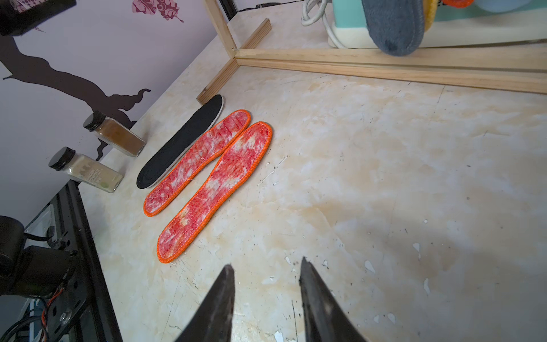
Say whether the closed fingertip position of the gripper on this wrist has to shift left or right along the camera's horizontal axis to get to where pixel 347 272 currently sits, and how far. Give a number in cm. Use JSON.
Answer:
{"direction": "right", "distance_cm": 7.6}

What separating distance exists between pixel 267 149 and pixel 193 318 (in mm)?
241

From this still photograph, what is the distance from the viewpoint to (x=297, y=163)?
0.862 feet

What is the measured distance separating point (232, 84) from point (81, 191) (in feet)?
1.495

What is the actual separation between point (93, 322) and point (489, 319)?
17.01 inches

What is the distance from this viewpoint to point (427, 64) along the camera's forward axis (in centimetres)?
22.6

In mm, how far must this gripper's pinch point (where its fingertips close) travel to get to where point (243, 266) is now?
144

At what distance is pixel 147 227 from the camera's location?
0.322 m

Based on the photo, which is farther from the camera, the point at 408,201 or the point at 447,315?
the point at 408,201

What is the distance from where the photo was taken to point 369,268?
175 mm

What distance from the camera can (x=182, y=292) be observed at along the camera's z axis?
0.239 m

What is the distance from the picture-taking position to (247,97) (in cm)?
38.9

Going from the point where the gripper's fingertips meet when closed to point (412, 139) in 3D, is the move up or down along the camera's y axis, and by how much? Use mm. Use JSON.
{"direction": "up", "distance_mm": 77}

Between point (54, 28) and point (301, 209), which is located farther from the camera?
point (54, 28)

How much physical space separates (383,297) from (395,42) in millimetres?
220

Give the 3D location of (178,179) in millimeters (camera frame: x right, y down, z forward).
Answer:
(-156, 25, 338)

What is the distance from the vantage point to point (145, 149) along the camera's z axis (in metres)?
0.455

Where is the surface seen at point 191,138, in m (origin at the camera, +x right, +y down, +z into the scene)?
(-0.151, -0.048, 0.384)

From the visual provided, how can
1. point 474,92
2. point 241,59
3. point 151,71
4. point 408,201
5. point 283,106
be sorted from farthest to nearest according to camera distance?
point 151,71, point 241,59, point 283,106, point 474,92, point 408,201

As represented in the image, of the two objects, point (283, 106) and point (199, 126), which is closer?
point (283, 106)

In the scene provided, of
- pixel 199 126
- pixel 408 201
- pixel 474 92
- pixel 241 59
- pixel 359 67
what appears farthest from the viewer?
pixel 241 59

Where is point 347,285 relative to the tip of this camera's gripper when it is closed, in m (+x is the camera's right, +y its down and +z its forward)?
(0.073, 0.053, 0.080)

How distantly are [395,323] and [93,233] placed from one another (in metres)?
0.495

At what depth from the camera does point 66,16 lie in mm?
447

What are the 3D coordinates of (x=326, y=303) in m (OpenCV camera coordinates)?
(0.021, 0.047, 0.069)

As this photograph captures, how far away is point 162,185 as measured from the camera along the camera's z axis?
0.347 meters

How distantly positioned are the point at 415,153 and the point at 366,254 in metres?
0.115
